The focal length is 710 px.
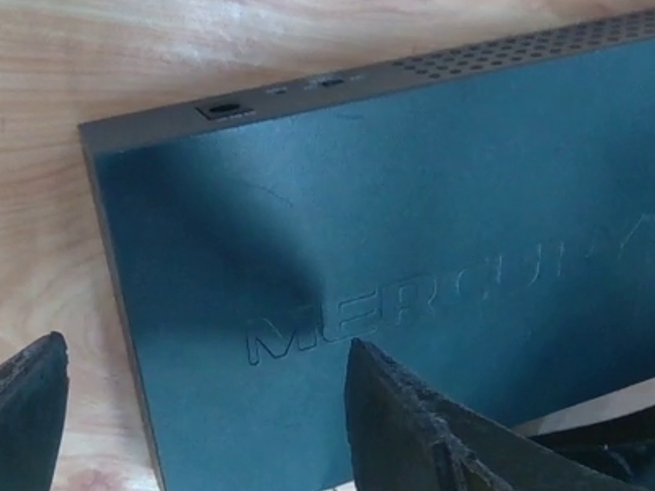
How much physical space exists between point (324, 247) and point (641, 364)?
112 millimetres

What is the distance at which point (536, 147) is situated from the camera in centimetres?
16.6

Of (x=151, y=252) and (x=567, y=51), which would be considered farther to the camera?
(x=567, y=51)

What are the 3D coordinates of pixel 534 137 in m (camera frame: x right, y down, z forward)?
(0.044, -0.023, 0.165)

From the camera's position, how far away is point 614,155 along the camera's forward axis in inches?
6.98

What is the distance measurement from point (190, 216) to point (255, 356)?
0.038m

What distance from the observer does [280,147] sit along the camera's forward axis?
0.138 m

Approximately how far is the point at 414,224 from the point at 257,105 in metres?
0.043

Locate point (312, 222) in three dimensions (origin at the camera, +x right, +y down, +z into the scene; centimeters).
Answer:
(-0.4, -0.5, 14.8)

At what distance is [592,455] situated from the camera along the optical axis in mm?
213

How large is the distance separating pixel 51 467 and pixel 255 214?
0.206 ft

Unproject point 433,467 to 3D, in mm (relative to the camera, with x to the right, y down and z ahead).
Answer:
(13, 29, 94)

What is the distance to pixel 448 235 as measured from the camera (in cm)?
16.5

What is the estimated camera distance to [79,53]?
0.139 metres

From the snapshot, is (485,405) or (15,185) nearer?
(15,185)

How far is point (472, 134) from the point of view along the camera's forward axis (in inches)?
6.20

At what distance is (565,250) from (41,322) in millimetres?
127

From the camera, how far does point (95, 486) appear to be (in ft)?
0.596

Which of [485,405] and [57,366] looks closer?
[57,366]

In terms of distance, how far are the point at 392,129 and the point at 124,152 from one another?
2.16 inches

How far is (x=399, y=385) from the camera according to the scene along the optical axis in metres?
0.117

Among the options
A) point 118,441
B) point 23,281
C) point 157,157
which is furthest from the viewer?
point 118,441

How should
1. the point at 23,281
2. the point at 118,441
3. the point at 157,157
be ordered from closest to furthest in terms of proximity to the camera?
the point at 157,157
the point at 23,281
the point at 118,441
